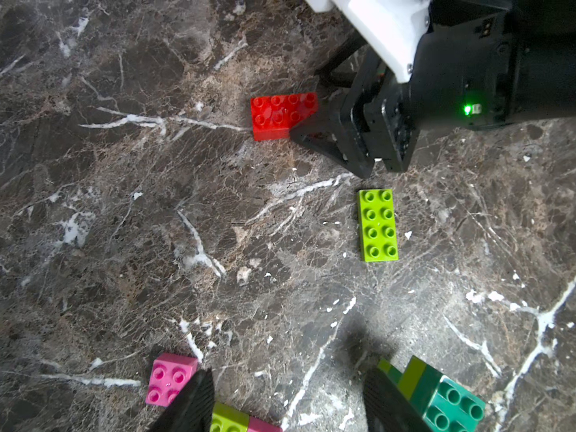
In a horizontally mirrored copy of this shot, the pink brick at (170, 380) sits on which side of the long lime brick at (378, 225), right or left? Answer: right
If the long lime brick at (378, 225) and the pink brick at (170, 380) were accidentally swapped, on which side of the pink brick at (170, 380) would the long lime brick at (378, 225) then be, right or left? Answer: left
